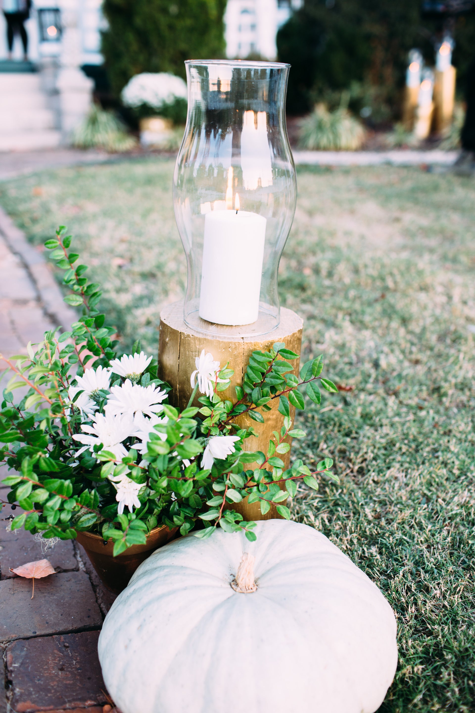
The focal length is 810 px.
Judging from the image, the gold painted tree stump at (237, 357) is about 30.8 cm long.
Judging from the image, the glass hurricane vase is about 35.9 cm long.
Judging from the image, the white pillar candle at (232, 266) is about 14.5 cm long.
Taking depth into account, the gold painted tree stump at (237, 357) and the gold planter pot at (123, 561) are 30.0 cm apart.
